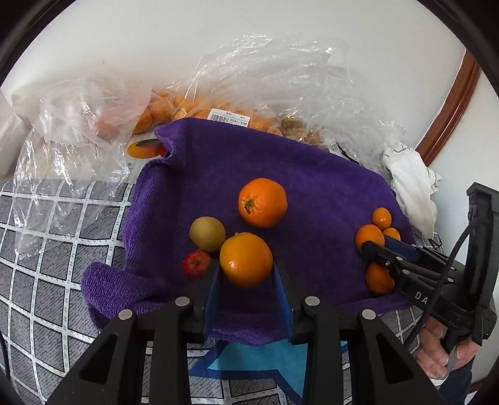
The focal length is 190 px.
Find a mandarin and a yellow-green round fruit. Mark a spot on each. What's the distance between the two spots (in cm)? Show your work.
Mandarin: at (263, 202), depth ≈ 14.9 cm
Yellow-green round fruit: at (207, 229), depth ≈ 13.3 cm
Gap in the image plane ≈ 4.5 cm
Depth gap = 14.9 - 13.3 = 1.6 cm
Distance = sqrt(gap in the image plane^2 + depth gap^2) = sqrt(4.5^2 + 1.6^2) = 4.8 cm
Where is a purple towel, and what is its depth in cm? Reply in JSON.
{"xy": [311, 174], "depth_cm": 24.9}
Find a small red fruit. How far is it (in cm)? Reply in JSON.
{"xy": [195, 264], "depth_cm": 12.1}
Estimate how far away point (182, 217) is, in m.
0.16
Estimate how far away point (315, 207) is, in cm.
21.4
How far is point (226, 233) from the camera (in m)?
0.16
